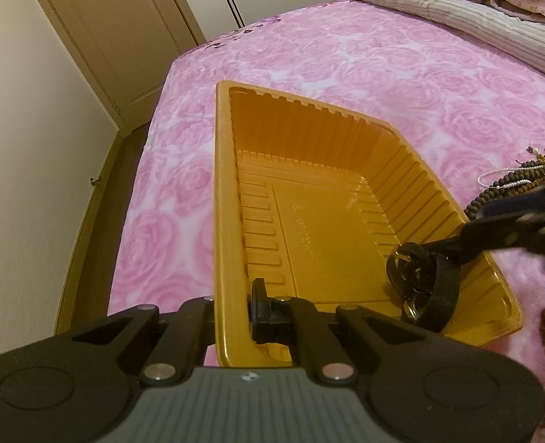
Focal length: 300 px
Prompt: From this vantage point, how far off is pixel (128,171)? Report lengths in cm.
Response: Approximately 171.2 centimetres.

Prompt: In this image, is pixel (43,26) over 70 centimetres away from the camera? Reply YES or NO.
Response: YES.

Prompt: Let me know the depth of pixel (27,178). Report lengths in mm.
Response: Close to 1035 millimetres.

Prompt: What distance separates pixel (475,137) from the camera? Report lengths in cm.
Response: The depth is 32.6 centimetres.

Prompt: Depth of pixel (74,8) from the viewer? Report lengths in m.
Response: 1.319 metres, roughly.

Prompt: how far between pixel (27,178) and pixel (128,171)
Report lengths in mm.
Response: approx 721 millimetres

